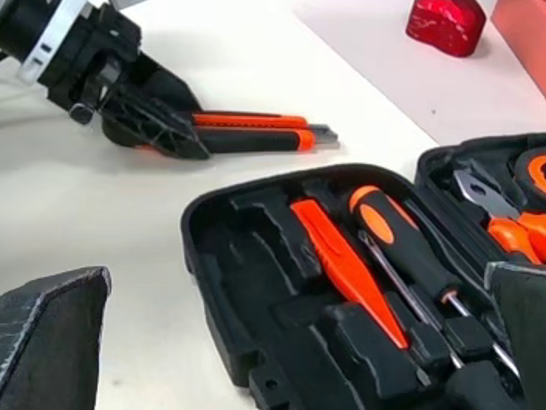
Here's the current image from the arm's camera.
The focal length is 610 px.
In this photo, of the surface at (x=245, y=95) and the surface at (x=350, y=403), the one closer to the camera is the surface at (x=350, y=403).
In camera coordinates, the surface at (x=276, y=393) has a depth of 9.0 in.
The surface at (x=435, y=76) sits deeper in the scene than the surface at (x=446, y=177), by 5.7 in.
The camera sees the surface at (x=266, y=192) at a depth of 12.9 in.
